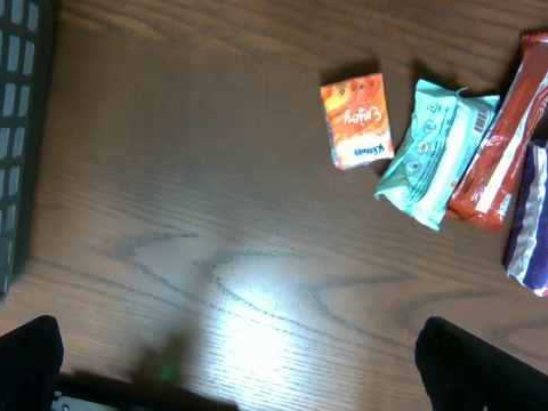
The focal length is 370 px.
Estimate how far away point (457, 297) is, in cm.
37.2
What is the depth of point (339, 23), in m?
0.335
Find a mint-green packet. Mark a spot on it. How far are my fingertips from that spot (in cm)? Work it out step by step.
Where the fingertips would meet: pixel (234, 337), depth ≈ 9.5 cm
Mint-green packet: pixel (452, 120), depth ≈ 30.2 cm
Ahead = object depth - fingertip depth = 30.2 - 9.5 = 20.7 cm
Right of the fingertips ≈ 17.7 cm
Down from the fingertips ≈ -10.4 cm
Straight-line distance = √(ahead² + right² + down²) = √(20.7² + 17.7² + (-10.4)²) = 29.2 cm
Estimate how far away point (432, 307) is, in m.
0.377
